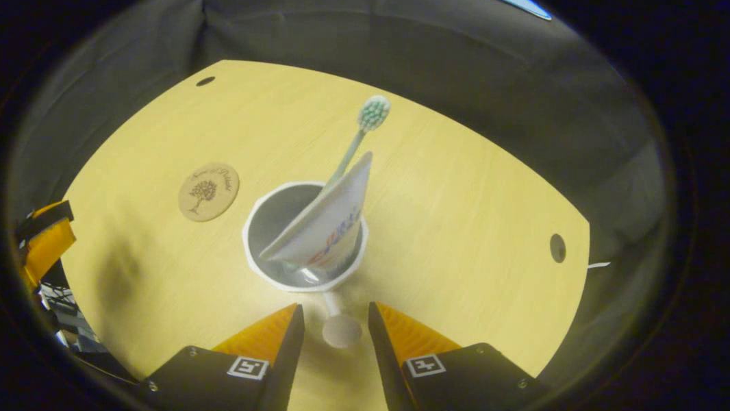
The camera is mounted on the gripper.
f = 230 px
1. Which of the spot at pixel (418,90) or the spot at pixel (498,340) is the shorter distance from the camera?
spot at pixel (498,340)
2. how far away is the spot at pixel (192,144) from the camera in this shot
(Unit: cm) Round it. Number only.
28
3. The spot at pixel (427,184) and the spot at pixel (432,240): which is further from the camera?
spot at pixel (427,184)
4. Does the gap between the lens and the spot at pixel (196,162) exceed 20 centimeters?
Yes
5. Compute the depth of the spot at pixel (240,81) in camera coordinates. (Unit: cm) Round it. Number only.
39
